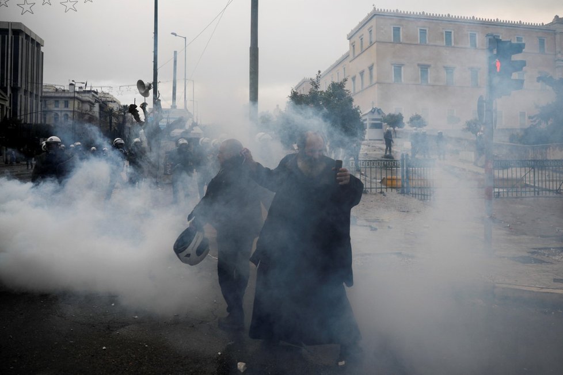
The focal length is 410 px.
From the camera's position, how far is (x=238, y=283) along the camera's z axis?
12.2ft

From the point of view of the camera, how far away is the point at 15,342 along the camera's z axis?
10.2 feet

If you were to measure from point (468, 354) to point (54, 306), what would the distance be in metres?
3.63

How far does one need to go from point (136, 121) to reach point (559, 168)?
1439 cm

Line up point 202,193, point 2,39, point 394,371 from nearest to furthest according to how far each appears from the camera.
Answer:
1. point 394,371
2. point 2,39
3. point 202,193

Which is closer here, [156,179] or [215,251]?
[215,251]

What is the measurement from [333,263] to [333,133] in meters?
10.8

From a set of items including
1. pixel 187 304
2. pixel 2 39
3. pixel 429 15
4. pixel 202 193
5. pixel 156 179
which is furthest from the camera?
pixel 429 15

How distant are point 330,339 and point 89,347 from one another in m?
1.82

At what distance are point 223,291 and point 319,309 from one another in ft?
3.41

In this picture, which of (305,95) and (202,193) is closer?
(202,193)

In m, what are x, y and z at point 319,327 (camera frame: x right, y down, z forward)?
(0.28, 1.05, 3.05)

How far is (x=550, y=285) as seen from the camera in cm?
453

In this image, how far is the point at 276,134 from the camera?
881cm

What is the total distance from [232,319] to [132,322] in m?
0.88

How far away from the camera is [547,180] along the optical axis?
542 inches

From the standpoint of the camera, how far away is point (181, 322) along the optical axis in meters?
3.57

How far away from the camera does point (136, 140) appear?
40.1 ft

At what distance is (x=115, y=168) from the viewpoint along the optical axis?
923 centimetres

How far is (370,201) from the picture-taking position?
456 inches

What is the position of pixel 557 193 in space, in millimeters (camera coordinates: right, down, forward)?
(8130, 178, 12008)

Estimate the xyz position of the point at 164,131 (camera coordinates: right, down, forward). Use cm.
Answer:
(-392, -187, 1370)
